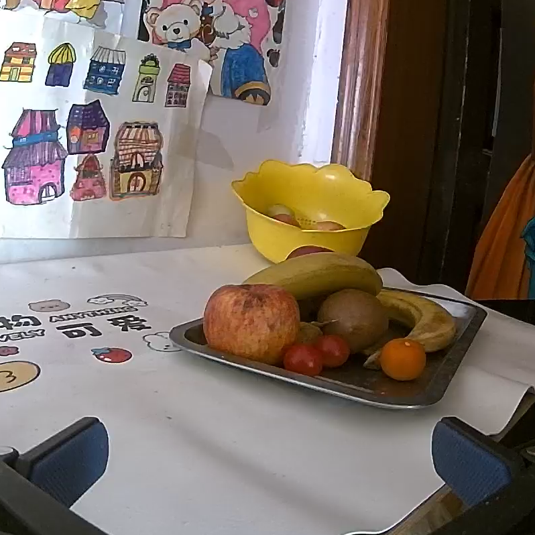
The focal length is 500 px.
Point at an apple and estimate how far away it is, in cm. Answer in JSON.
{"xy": [251, 322], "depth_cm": 33.4}
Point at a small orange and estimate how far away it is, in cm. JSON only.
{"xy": [403, 359], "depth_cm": 34.3}
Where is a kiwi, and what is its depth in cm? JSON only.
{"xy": [355, 316], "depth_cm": 37.7}
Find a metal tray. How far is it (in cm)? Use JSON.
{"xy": [466, 332], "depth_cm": 42.2}
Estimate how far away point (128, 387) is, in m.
0.304
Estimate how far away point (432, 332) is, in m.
0.392
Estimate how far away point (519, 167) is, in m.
0.992
